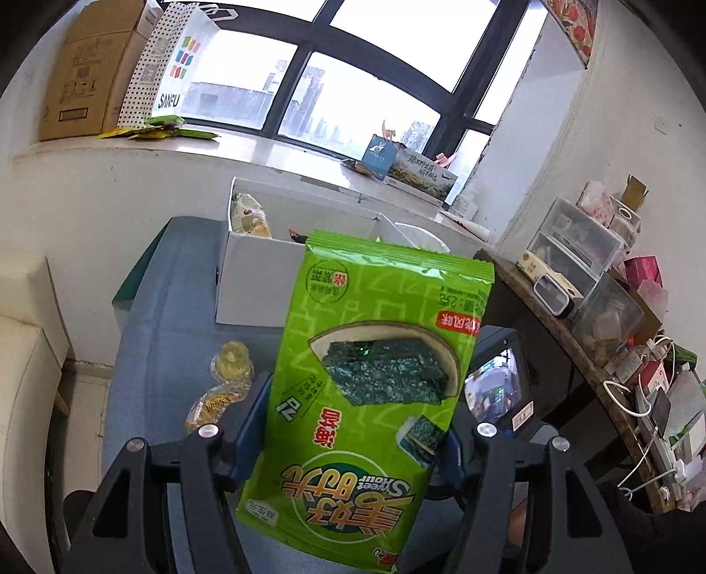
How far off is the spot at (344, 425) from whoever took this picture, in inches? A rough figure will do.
roughly 3 inches
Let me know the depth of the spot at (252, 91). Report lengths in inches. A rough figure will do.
roughly 29 inches
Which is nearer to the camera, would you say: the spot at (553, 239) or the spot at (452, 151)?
the spot at (553, 239)
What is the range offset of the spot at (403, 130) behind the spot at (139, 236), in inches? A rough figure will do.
roughly 23 inches
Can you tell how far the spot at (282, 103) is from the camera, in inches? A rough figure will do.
roughly 31 inches
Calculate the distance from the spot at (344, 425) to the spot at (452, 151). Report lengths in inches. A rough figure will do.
roughly 52 inches
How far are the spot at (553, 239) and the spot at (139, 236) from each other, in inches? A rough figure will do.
roughly 50 inches
